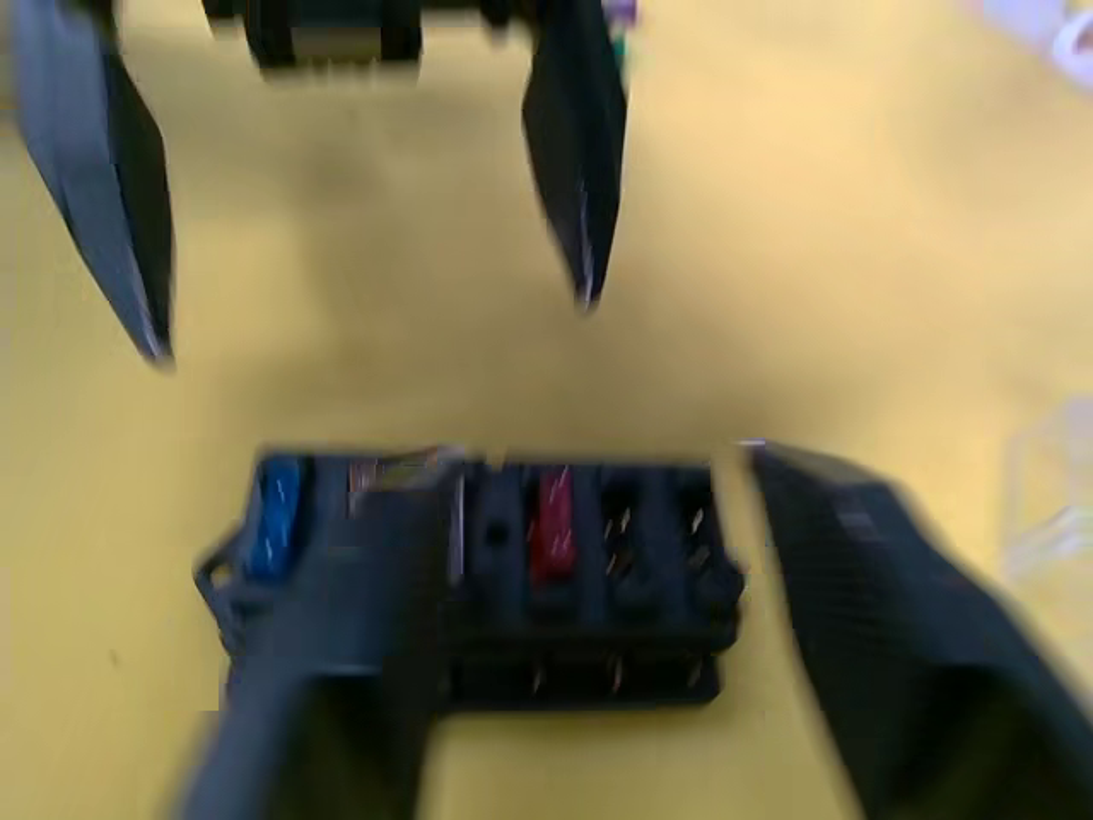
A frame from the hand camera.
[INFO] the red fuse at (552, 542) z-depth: 11.8 cm
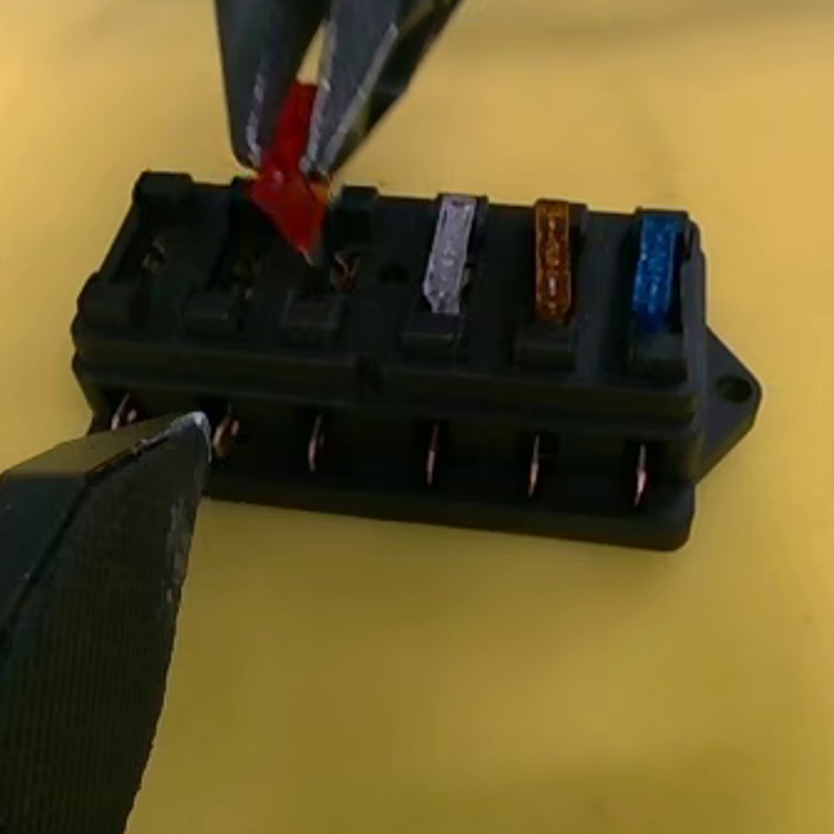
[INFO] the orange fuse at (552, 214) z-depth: 14.8 cm
